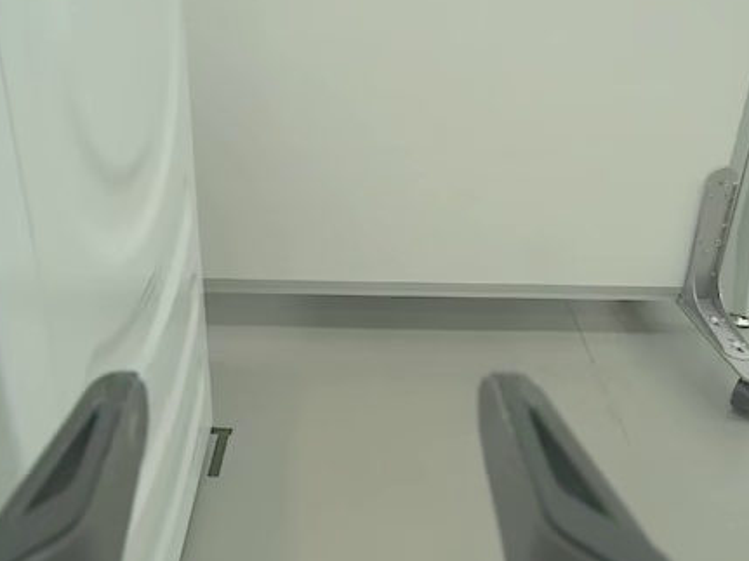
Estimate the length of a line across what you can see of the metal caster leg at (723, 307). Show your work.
Real size: about 26.3 cm
Opposite edges: (701, 205), (747, 417)
Size in the image = sqrt((747 - 701)^2 + (417 - 205)^2) = 217 px
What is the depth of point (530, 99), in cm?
94.2
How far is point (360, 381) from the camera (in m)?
1.051
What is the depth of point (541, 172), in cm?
98.4
